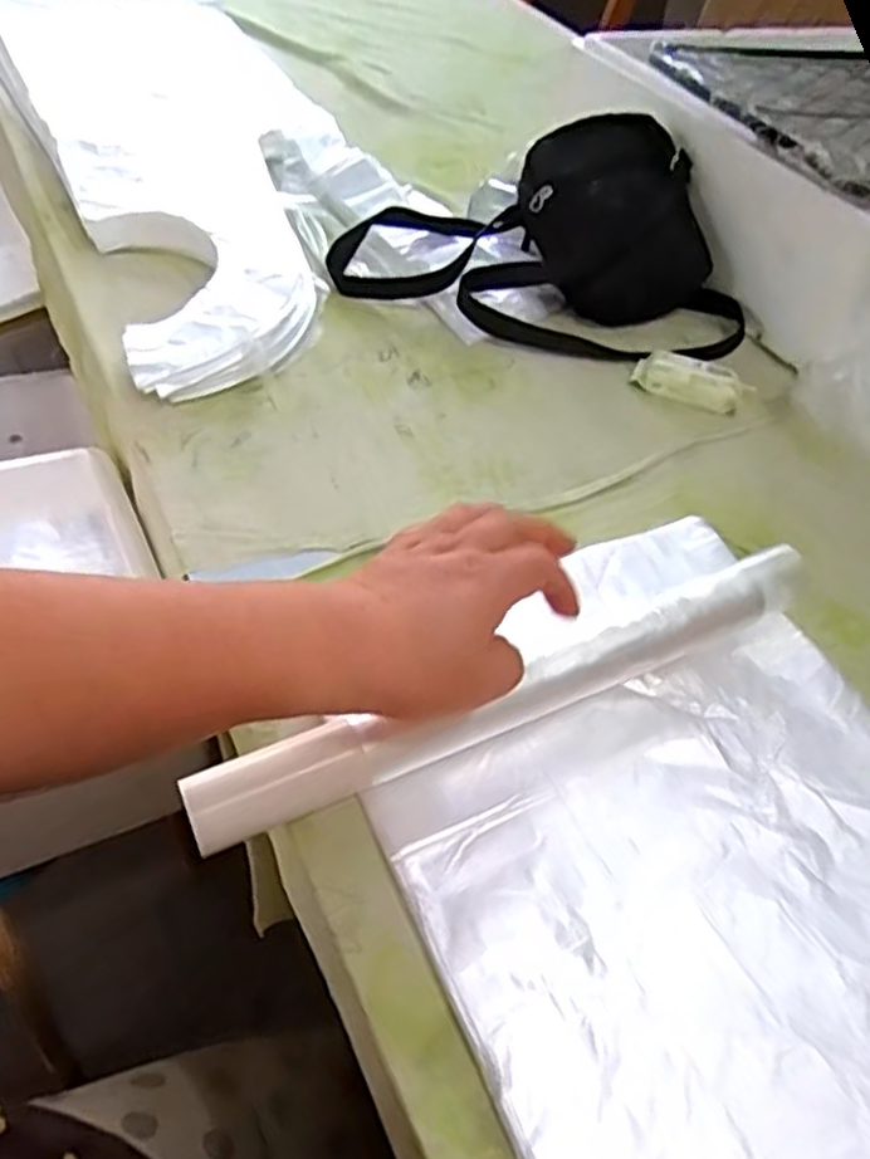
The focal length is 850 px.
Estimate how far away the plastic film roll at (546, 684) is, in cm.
48.7
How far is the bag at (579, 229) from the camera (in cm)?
79.4
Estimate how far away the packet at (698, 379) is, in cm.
73.3
